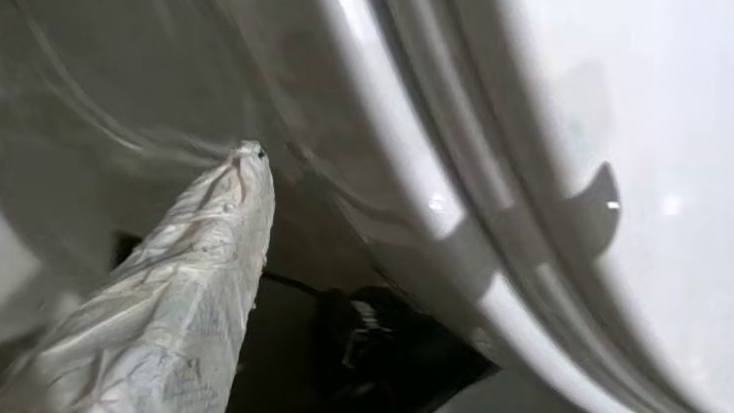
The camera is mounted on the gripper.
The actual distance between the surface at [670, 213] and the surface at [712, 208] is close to 1 in.
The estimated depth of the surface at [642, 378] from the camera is 7 in.
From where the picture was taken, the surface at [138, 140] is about 21 in away.
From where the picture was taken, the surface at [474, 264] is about 7 in away.
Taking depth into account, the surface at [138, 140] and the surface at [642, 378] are 18 in apart.
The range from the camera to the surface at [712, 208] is 7 in.
